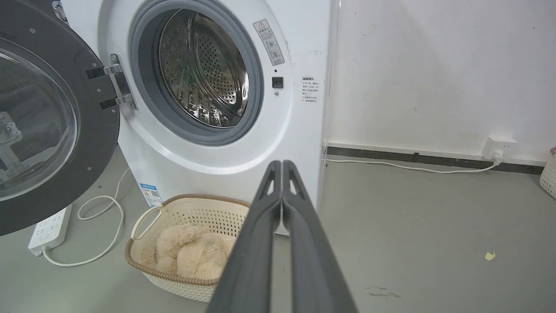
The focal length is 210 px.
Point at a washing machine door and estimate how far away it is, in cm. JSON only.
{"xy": [44, 126], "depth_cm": 42.5}
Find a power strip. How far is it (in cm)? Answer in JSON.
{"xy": [47, 228], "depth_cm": 70.7}
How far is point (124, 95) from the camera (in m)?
0.552
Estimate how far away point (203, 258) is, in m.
0.521
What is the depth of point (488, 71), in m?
0.725
